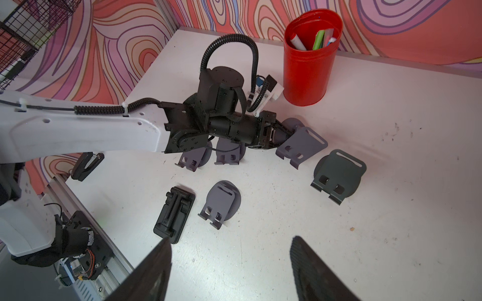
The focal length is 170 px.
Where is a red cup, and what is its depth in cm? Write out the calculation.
Pixel: (308, 65)
Opposite edges: (284, 50), (333, 62)
Apparent size = √((333 − 284)² + (62 − 50)²) = 50 px
Physical size ≈ 10.0 cm
Distance = focal length × physical size / apparent size = 170 × 10.0 / 50 = 34.0 cm
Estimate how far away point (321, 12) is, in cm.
33.9
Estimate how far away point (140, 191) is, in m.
0.48
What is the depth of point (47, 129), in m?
0.19
